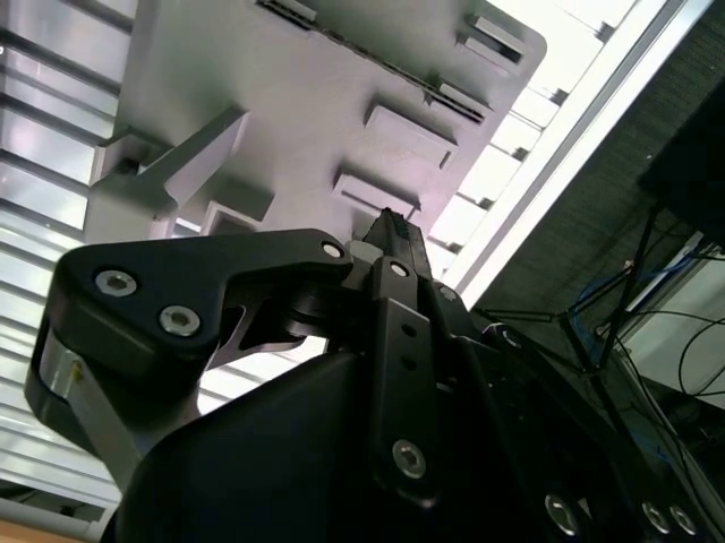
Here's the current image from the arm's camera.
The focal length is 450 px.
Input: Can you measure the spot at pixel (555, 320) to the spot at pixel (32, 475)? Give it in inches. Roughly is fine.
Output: The straight-line distance between the spot at pixel (555, 320) and the spot at pixel (32, 475) is 47 in.
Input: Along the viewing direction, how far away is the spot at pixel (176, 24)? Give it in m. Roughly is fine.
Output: The spot at pixel (176, 24) sits 0.25 m from the camera.
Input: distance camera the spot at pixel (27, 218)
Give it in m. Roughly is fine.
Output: In this image, the depth of the spot at pixel (27, 218) is roughly 0.33 m.
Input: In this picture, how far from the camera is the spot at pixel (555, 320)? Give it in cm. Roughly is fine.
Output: The spot at pixel (555, 320) is at a depth of 125 cm.
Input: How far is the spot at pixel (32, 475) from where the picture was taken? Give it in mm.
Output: The depth of the spot at pixel (32, 475) is 502 mm.
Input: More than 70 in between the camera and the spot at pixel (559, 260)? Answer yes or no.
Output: no
